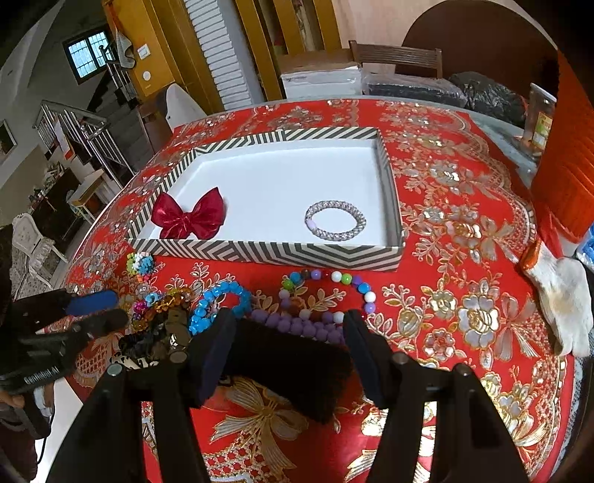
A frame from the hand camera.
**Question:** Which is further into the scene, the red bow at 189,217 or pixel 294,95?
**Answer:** pixel 294,95

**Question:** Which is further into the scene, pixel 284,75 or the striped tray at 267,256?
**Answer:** pixel 284,75

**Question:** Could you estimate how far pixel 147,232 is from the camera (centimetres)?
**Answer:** 29

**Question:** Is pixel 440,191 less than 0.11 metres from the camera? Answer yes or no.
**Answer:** no

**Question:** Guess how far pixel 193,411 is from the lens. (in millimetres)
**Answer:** 147

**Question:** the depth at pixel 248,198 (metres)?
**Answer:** 0.29

